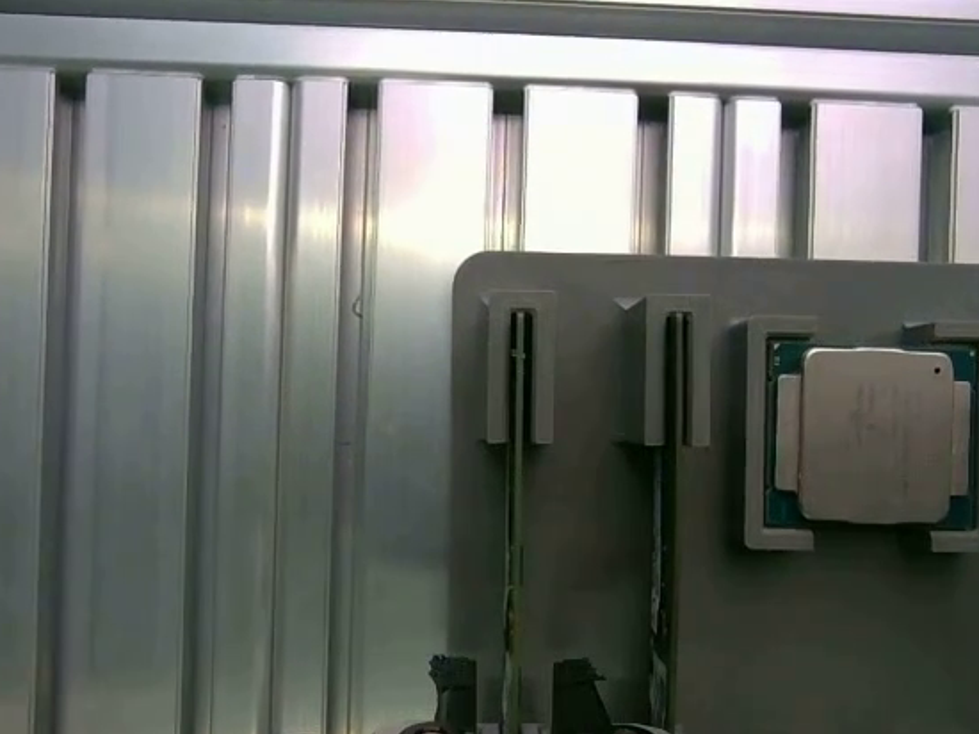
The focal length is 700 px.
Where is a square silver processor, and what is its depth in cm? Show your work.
Position in the image: (876, 428)
Edge pixels: (875, 350), (875, 522)
Size in pixels = 522 - 350 = 172 px
True size ~ 4.2 cm
Distance from the camera = focal length * true size / size in pixels = 700 * 4.2 / 172 = 17.1 cm
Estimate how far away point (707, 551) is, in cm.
18.3
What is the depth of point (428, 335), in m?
0.188
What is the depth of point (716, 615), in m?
0.183
